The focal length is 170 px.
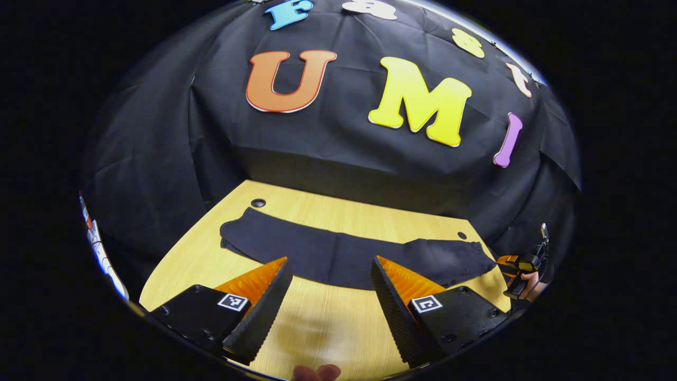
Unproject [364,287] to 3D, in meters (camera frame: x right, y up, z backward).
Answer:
(0.064, -0.249, -0.342)

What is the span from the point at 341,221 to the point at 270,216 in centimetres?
23.9

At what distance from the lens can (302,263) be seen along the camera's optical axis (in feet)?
1.240

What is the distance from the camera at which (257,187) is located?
0.652m

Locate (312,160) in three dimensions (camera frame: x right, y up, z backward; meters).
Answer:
(-0.087, 0.137, -0.573)

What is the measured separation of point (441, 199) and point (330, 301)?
0.628 m

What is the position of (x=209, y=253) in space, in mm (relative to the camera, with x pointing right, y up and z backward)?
(-328, -170, -317)

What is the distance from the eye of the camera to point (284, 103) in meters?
0.462

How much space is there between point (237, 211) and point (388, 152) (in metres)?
0.557

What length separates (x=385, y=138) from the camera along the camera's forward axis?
20.32 inches

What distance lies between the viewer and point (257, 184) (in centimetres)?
67.2

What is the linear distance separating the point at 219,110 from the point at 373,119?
580 mm

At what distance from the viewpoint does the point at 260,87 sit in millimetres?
424

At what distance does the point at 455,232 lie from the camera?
61.5 centimetres

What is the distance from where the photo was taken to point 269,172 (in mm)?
623

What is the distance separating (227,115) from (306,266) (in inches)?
25.37

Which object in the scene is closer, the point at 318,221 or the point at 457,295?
the point at 457,295

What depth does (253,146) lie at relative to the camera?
1.796ft

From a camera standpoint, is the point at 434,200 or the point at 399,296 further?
the point at 434,200

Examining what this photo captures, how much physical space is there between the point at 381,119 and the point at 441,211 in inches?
21.30

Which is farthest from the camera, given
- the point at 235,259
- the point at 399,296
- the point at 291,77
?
the point at 291,77

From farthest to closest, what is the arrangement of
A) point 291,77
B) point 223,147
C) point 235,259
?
point 223,147
point 291,77
point 235,259

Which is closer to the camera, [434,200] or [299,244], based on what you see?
[299,244]
